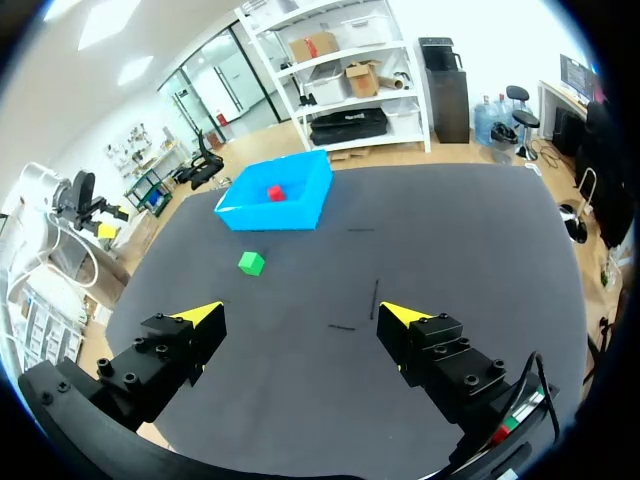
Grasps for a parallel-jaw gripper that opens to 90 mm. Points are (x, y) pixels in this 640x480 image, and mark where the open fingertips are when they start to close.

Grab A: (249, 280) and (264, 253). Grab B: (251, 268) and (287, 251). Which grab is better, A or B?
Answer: A

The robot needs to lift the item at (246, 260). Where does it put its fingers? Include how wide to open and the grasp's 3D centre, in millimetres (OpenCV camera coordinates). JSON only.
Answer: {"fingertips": [[237, 273], [270, 254]], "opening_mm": 74, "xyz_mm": [-100, 57, 377]}

